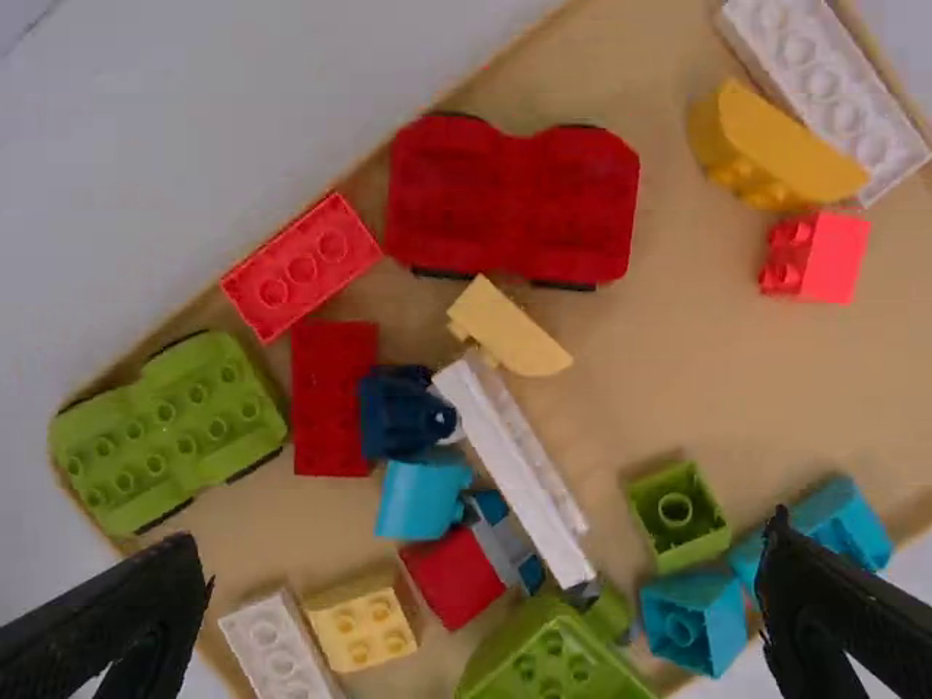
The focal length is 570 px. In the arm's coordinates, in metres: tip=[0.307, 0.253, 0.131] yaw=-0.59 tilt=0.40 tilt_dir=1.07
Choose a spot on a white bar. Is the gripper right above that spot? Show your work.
White bar: at (794, 47)
Spot straight below the gripper: (492, 428)
Error right in the image ≈ 0.116 m
Error up in the image ≈ 0.145 m
Image right, in the arm's axes = (cos(yaw), sin(yaw)) = (cos(-0.59), sin(-0.59)) = (0.831, -0.556)
Image up, in the arm's axes = (-sin(yaw), cos(yaw)) = (0.556, 0.831)
Move = error right · image right + error up · image up = 0.116 · (0.831, -0.556) + 0.145 · (0.556, 0.831) = (0.177, 0.056) m
Target = tip + move = (0.307, 0.253) + (0.177, 0.056) = (0.484, 0.309) m
Distance to move = √(0.177² + 0.056²) = 0.186 m
Lined up (within 0.02 m)? 0.186 ≥ 0.02, so no
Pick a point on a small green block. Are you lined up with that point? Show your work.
Small green block: at (680, 517)
Spot straight below the gripper: (492, 428)
Error right in the image ≈ 0.077 m
Error up in the image ≈ -0.042 m
Image right, in the arm's axes = (cos(yaw), sin(yaw)) = (cos(-0.59), sin(-0.59)) = (0.831, -0.556)
Image up, in the arm's axes = (-sin(yaw), cos(yaw)) = (0.556, 0.831)
Move = error right · image right + error up · image up = 0.077 · (0.831, -0.556) + (-0.042) · (0.556, 0.831) = (0.041, -0.078) m
Target = tip + move = (0.307, 0.253) + (0.041, -0.078) = (0.348, 0.175) m
Distance to move = √(0.041² + (-0.078)²) = 0.088 m
Lined up (within 0.02 m)? 0.088 ≥ 0.02, so no
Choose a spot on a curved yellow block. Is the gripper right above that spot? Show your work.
Curved yellow block: at (513, 341)
Spot straight below the gripper: (492, 428)
Error right in the image ≈ 0.008 m
Error up in the image ≈ 0.032 m
Image right, in the arm's axes = (cos(yaw), sin(yaw)) = (cos(-0.59), sin(-0.59)) = (0.831, -0.556)
Image up, in the arm's axes = (-sin(yaw), cos(yaw)) = (0.556, 0.831)
Move = error right · image right + error up · image up = 0.008 · (0.831, -0.556) + 0.032 · (0.556, 0.831) = (0.024, 0.022) m
Target = tip + move = (0.307, 0.253) + (0.024, 0.022) = (0.331, 0.275) m
Distance to move = √(0.024² + 0.022²) = 0.033 m
Lined up (within 0.02 m)? 0.033 ≥ 0.02, so no
